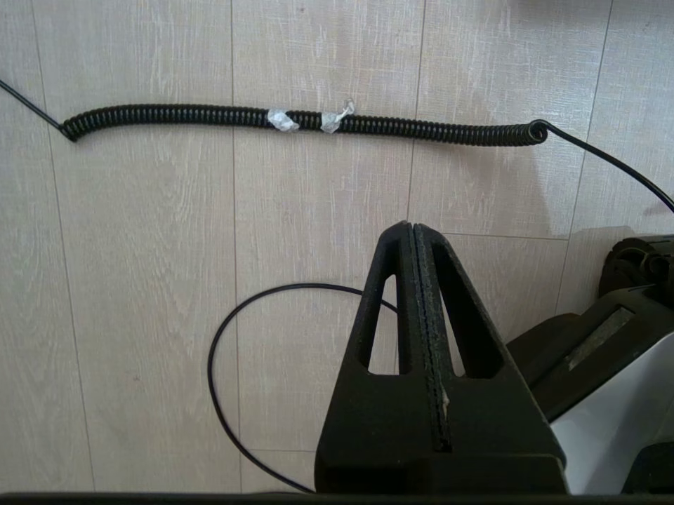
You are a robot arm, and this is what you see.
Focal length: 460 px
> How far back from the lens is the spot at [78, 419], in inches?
25.7 in
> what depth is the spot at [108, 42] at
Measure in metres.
0.507 m
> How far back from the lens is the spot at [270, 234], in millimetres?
555 mm
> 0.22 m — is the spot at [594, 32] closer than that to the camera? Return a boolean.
false
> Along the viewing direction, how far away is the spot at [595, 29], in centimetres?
45.9 cm
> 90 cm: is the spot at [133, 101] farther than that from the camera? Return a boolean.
false
